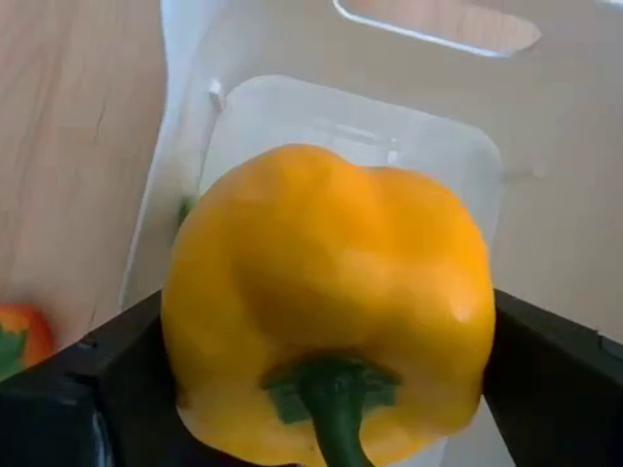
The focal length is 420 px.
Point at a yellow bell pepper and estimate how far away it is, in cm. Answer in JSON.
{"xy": [330, 318], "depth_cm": 7.2}
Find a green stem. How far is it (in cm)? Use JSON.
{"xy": [331, 397], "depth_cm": 7.5}
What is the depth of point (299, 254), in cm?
7.1
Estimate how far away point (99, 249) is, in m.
0.17
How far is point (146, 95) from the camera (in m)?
0.17
